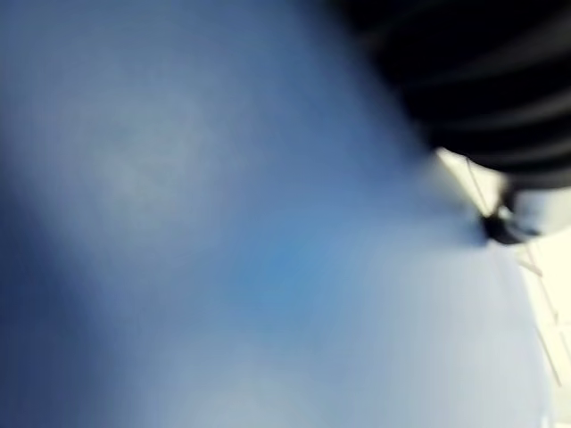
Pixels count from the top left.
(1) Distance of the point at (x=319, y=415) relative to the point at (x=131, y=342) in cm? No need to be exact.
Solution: 7
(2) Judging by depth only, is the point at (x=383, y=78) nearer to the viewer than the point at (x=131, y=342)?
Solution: no
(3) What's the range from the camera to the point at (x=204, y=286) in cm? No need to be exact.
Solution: 5
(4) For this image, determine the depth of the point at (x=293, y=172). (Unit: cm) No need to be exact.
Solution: 8
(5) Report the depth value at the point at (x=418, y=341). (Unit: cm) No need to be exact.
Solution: 8
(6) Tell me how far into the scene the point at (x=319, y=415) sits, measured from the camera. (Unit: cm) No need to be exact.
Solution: 9
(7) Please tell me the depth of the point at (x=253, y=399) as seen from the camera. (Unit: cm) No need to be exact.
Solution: 5
